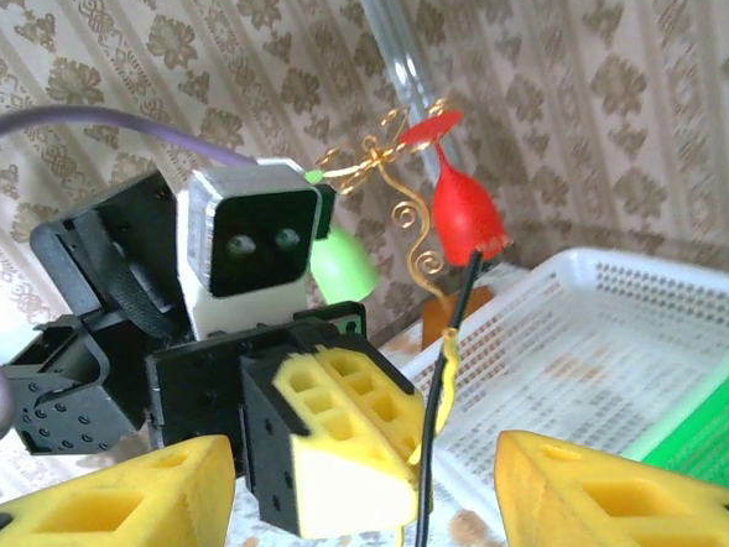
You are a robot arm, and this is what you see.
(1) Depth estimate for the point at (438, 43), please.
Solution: roughly 737 mm
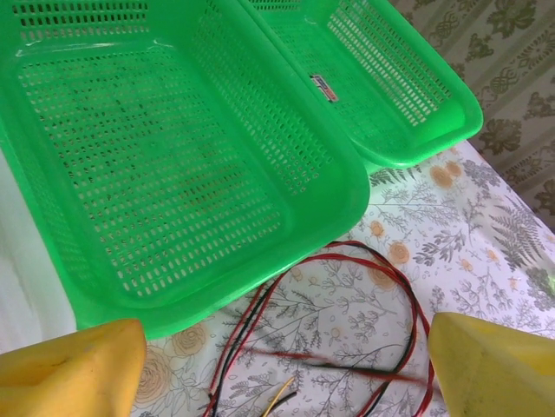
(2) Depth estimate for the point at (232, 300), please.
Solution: roughly 211 mm
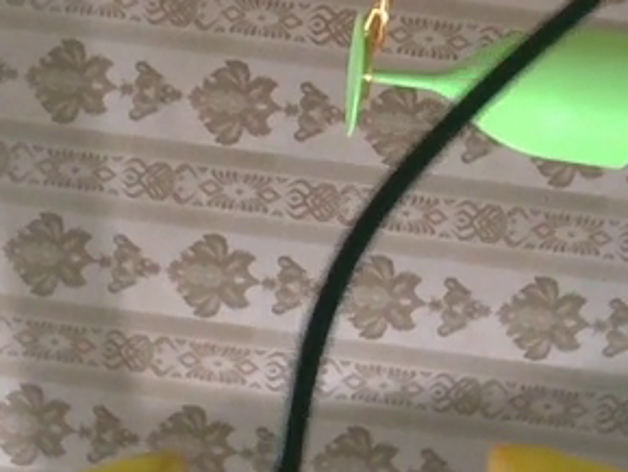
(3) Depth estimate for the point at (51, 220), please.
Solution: roughly 693 mm
